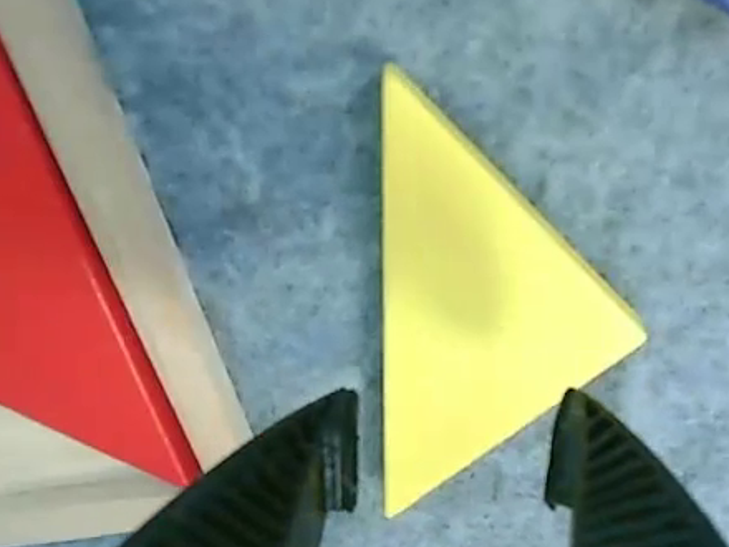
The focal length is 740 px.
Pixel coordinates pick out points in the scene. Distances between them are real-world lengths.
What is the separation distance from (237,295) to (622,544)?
0.09 metres

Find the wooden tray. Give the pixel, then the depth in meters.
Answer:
(111, 189), 0.131 meters

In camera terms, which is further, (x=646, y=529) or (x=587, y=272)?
(x=587, y=272)

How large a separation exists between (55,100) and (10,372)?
56 mm

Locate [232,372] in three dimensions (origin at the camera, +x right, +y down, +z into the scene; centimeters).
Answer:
(-2.7, 2.0, 15.7)

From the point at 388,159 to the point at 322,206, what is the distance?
17 mm

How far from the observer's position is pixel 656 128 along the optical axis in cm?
12.5

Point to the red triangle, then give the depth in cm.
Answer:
[4,275], 13.8 cm

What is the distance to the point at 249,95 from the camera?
0.13 meters

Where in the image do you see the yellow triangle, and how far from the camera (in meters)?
[469, 292], 0.138 meters

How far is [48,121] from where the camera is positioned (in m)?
0.12

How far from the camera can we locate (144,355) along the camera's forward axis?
0.15 meters

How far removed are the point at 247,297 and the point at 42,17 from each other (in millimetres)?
59

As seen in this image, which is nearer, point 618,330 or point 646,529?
point 646,529

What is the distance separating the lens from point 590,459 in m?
0.10

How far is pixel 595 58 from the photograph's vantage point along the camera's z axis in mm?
121

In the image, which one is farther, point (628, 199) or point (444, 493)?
point (444, 493)

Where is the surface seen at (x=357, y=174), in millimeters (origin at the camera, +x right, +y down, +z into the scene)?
(-1, -18, 134)

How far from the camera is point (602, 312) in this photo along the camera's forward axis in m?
0.14

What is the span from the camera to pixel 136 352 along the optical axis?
5.71 inches
